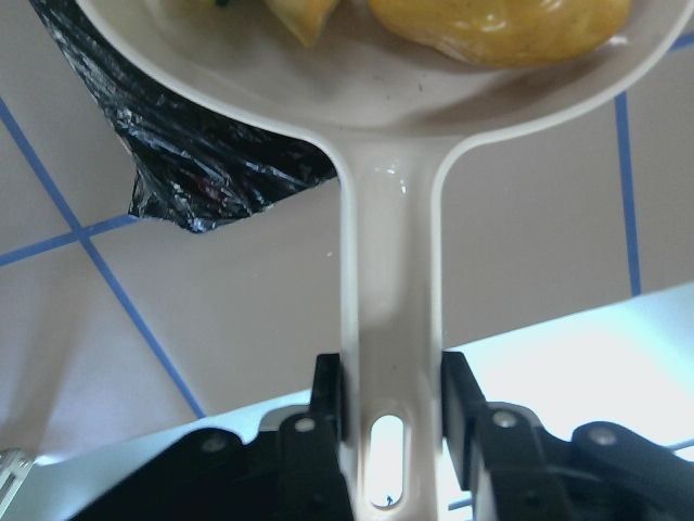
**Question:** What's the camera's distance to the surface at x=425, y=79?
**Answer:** I'd estimate 7.1 inches.

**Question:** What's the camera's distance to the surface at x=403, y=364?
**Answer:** I'd estimate 5.6 inches.

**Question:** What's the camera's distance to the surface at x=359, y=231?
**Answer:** I'd estimate 5.8 inches.

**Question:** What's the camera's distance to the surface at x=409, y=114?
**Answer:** I'd estimate 7.0 inches.

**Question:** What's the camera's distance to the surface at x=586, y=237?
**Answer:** I'd estimate 18.9 inches.

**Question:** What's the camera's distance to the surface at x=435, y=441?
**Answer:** I'd estimate 5.6 inches.

